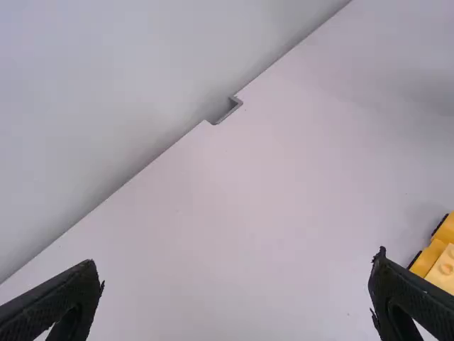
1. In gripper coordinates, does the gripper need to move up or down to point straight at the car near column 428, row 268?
Down
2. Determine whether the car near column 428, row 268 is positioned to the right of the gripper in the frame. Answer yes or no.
Yes
